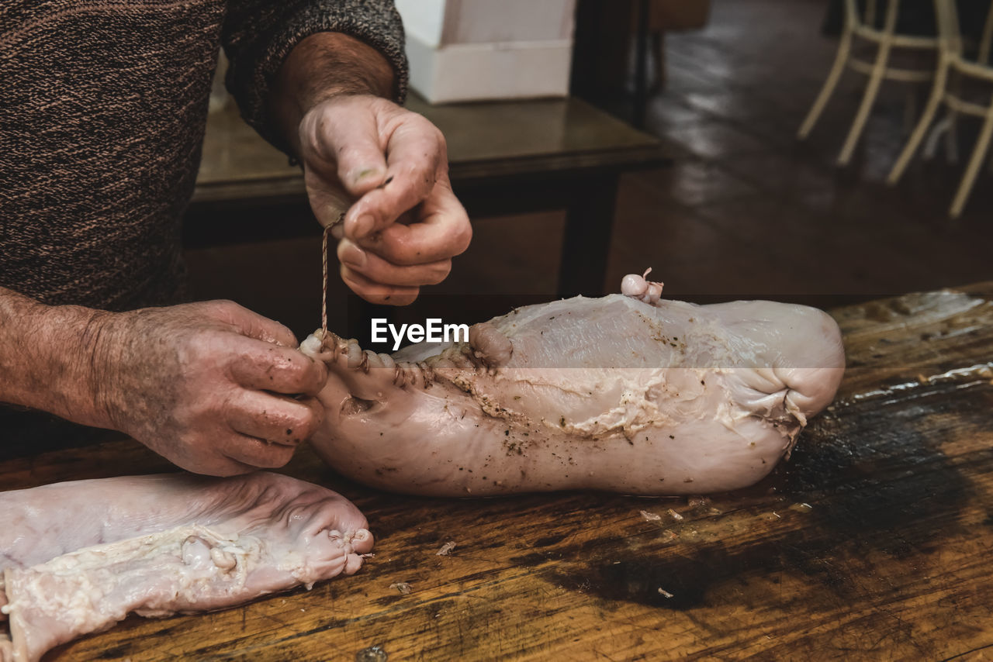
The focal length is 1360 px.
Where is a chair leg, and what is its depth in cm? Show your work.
Position in the image: (921, 124)
Opposite edges: (892, 184), (947, 64)
Size in pixels = sqrt((947 - 892)**2 + (184 - 64)**2) = 132 px
Real size ~ 18.7 cm
Depth = focal length * real size / size in pixels = 1360 * 18.7 / 132 = 192.7 cm
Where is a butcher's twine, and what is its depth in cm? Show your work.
Position in the image: (326, 275)
Opposite edges: (321, 339), (340, 213)
Size in pixels = sqrt((340 - 321)**2 + (339 - 213)**2) = 127 px
Real size ~ 6.2 cm
Depth = focal length * real size / size in pixels = 1360 * 6.2 / 127 = 66.4 cm
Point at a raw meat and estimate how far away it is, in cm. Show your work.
Position in the image: (584, 398)
Opposite edges: (326, 422), (842, 370)
Size in pixels = sqrt((842 - 326)**2 + (422 - 370)**2) = 519 px
Real size ~ 28.2 cm
Depth = focal length * real size / size in pixels = 1360 * 28.2 / 519 = 73.9 cm
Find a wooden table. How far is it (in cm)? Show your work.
Position in the image: (479, 174)
Opposite edges: (197, 183), (662, 163)
Size in pixels = sqrt((662 - 197)**2 + (183 - 163)**2) = 465 px
Real size ~ 38.5 cm
Depth = focal length * real size / size in pixels = 1360 * 38.5 / 465 = 112.6 cm
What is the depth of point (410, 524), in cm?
71.9
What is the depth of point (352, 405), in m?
0.707
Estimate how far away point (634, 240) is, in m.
1.691
